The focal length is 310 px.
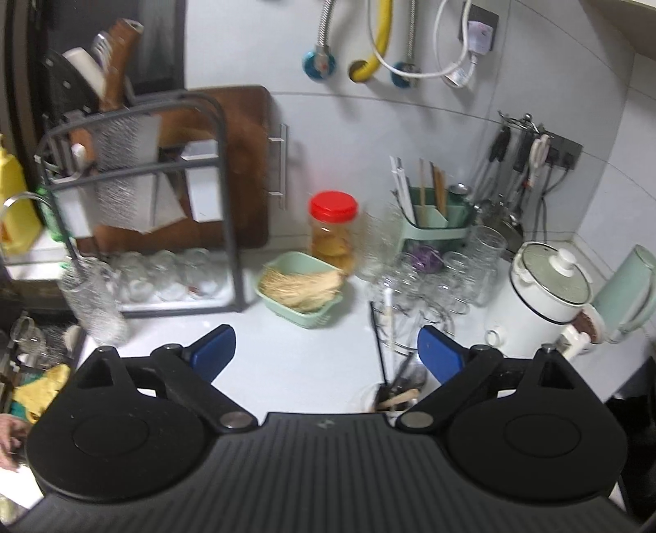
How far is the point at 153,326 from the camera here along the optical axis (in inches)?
19.71

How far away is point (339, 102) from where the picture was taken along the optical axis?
20.08 inches

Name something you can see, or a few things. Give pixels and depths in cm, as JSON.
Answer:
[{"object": "dark dish rack", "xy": [141, 169], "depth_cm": 34.9}]

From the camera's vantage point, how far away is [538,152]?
48.8 cm

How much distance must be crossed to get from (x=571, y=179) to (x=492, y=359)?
0.984 m

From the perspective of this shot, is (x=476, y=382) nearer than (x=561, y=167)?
Yes

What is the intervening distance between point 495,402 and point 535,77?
0.781m

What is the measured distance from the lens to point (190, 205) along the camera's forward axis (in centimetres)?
42.5

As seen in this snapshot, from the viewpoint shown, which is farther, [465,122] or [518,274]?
[465,122]

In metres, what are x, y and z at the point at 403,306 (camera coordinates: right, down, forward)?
(0.152, 0.098, 0.601)

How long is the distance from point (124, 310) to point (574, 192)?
126.2 cm

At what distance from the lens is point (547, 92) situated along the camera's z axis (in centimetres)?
53.3

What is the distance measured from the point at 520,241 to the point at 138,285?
0.854m

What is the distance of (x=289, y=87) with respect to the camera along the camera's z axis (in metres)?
0.476

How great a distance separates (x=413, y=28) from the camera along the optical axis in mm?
410

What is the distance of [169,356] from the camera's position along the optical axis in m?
0.088

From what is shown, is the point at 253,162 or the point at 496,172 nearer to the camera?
the point at 253,162

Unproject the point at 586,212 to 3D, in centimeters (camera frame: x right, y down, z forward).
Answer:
(93.9, -16.6, 81.9)
